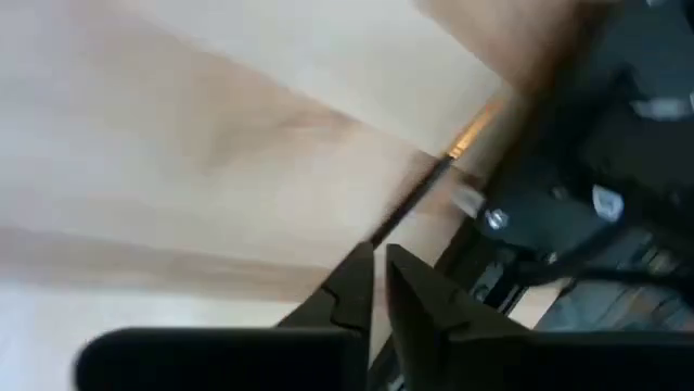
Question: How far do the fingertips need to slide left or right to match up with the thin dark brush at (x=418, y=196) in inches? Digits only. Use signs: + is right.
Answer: +0.9

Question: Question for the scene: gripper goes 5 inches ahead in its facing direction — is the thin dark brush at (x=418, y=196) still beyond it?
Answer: no

